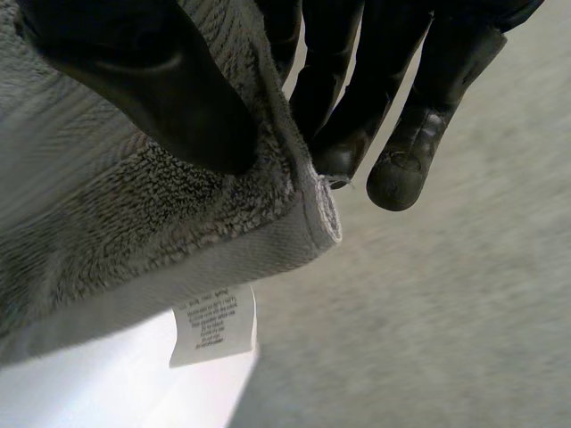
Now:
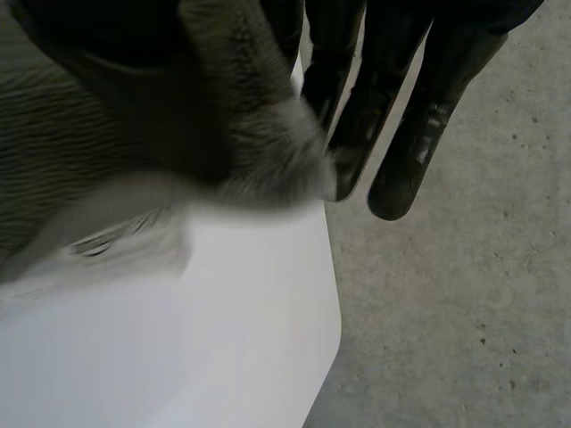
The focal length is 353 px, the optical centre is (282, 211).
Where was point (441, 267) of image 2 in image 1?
[296, 273]
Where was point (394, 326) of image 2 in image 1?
[287, 324]
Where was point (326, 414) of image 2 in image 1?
[273, 410]
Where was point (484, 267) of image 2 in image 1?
[318, 263]
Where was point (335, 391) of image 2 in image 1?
[272, 390]
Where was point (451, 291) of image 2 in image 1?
[308, 285]
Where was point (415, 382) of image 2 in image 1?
[316, 356]
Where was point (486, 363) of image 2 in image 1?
[348, 323]
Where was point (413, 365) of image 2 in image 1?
[310, 345]
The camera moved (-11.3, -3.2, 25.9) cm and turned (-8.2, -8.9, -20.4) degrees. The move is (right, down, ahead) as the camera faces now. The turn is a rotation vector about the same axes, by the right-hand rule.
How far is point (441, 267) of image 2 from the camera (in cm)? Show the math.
In image 1: (296, 273)
Lens distortion: small
With the camera's turn undone = (296, 273) rotated by (8.2, 8.9, 20.4) degrees = (336, 234)
Disparity in x = 336 - 441 = -105 px
Pixels from centre = 336 - 282 = 54 px
Depth = (focal length * move right - pixels from centre * move ahead) / disparity = (353 * (-11.3) - 54 * 25.9) / (-105) = (-3988.9 - 1398.6) / (-105) = -5387.5 / (-105) = 51.3 cm
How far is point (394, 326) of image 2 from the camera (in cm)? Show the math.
In image 1: (287, 324)
Lens distortion: small
With the camera's turn undone = (287, 324) rotated by (8.2, 8.9, 20.4) degrees = (310, 276)
Disparity in x = 310 - 394 = -84 px
Pixels from centre = 310 - 282 = 28 px
Depth = (focal length * move right - pixels from centre * move ahead) / disparity = (353 * (-11.3) - 28 * 25.9) / (-84) = (-3988.9 - 725.2) / (-84) = -4714.1 / (-84) = 56.1 cm
